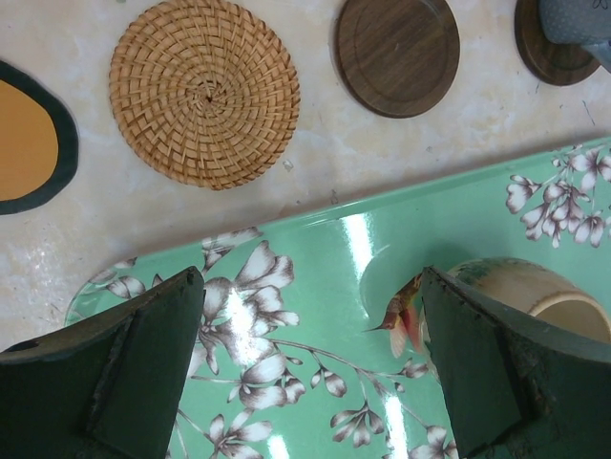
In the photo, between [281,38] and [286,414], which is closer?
[281,38]

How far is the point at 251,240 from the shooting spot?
0.237m

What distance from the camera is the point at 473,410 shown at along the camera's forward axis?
101 mm

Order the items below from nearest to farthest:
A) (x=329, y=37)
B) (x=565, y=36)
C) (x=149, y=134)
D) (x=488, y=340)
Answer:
(x=488, y=340)
(x=149, y=134)
(x=329, y=37)
(x=565, y=36)

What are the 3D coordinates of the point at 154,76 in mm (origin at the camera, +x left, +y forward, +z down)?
(87, 207, -86)

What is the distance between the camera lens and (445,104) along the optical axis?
26.3 centimetres

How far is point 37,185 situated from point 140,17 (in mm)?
108

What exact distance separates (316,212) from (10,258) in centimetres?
17.5

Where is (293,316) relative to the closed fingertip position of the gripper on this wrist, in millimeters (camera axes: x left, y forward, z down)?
(12, 102, 39)

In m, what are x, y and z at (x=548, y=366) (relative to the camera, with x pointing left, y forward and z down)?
(-0.044, 0.068, 0.025)

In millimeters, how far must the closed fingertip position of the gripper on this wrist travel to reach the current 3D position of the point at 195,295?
45

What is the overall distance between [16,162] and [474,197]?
0.955 feet

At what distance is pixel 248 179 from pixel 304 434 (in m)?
0.185

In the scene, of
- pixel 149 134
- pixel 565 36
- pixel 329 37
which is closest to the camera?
pixel 149 134

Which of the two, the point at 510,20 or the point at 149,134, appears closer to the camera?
the point at 149,134

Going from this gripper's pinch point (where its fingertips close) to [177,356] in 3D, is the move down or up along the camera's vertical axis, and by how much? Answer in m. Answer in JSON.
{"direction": "down", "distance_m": 0.022}

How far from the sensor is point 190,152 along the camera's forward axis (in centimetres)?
21.8

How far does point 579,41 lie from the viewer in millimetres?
257

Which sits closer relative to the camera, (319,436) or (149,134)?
(149,134)

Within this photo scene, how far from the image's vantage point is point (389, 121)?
0.254 m

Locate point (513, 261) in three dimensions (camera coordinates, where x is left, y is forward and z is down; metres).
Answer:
(-0.124, 0.226, 0.019)

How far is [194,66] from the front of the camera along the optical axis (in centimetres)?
21.2

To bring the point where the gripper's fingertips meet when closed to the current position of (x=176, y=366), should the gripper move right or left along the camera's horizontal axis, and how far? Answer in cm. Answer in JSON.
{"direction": "left", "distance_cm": 4.4}

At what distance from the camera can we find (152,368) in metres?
0.103

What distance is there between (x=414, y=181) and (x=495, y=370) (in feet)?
0.635

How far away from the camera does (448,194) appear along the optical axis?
270mm

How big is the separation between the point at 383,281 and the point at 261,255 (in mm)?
90
